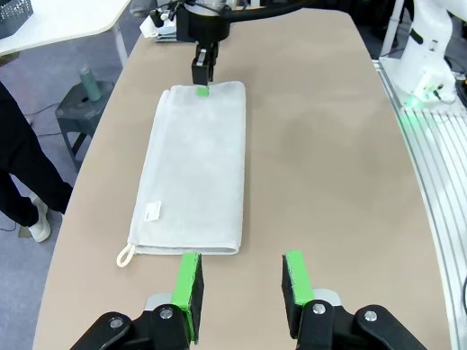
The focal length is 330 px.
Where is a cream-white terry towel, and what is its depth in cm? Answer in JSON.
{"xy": [188, 209], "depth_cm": 49.2}
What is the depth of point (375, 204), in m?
0.491
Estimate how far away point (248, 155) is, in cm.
55.3
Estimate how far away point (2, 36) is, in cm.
102.1
